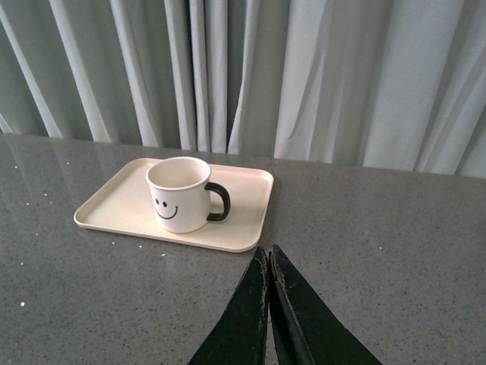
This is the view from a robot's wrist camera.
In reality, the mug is 0.10 metres wide.
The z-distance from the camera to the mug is 0.50 metres.
